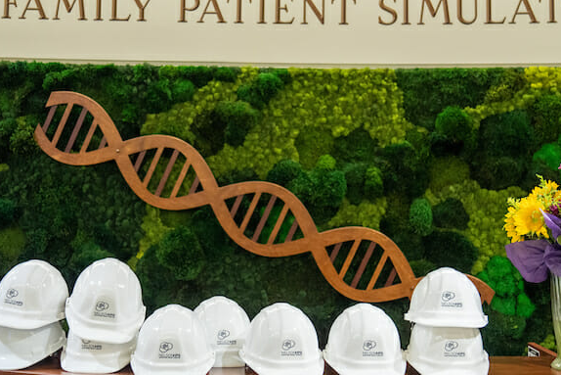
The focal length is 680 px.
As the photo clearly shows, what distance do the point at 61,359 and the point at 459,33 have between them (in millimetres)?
2500

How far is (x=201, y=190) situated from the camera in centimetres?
329

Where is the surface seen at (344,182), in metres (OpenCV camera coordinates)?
(0.31, -0.02, 3.34)

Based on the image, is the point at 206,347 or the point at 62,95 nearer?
the point at 206,347

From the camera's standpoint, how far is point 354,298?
324 centimetres

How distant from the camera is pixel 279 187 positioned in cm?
325

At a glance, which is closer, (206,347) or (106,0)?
(206,347)

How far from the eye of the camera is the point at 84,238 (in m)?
3.33

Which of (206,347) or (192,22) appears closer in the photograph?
(206,347)

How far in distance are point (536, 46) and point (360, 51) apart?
0.87 meters

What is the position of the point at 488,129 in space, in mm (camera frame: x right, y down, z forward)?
(1023, -286, 3412)

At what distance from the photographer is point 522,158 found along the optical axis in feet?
11.1

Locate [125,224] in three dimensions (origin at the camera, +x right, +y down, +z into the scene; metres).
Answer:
(-0.77, 0.18, 3.34)

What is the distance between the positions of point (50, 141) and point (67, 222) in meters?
0.41

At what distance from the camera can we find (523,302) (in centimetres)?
336

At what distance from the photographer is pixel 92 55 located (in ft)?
11.4

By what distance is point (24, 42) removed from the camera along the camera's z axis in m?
3.45

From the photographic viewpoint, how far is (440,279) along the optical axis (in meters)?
2.13

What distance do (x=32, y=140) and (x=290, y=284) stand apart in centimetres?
146

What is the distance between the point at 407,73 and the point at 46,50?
6.03ft

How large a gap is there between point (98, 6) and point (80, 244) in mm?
1222
